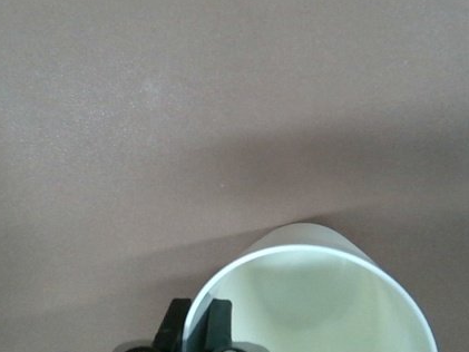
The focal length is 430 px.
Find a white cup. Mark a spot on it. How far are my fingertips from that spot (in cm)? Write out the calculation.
Where the fingertips would meet: at (198, 340), depth ≈ 16.4 cm
White cup: at (306, 294), depth ≈ 21.0 cm
Forward = object depth - fingertip depth = 21.0 - 16.4 = 4.6 cm
Right of the fingertips ≈ 5.0 cm
Down from the fingertips ≈ -0.5 cm
Distance = √(forward² + right² + down²) = √(4.6² + 5.0² + (-0.5)²) = 6.8 cm
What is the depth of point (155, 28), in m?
0.20
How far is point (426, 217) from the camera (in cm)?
20.8
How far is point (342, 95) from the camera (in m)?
0.20
